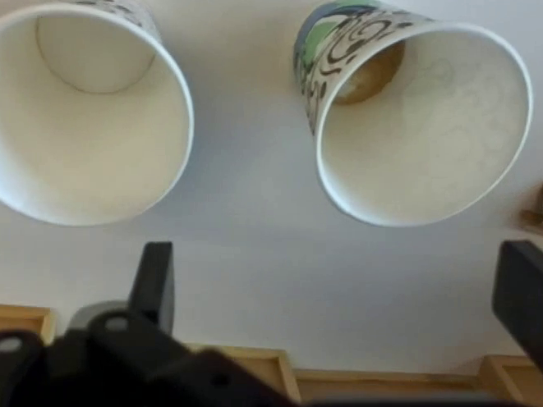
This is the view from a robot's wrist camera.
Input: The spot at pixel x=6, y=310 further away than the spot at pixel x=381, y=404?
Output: yep
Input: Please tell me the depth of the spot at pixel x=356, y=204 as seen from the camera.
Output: The depth of the spot at pixel x=356, y=204 is 26.0 cm.
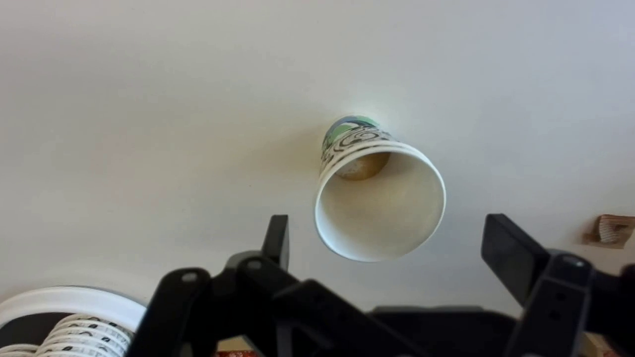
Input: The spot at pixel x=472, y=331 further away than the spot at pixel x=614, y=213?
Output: nope
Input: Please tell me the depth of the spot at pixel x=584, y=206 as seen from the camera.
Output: The depth of the spot at pixel x=584, y=206 is 40.6 cm.
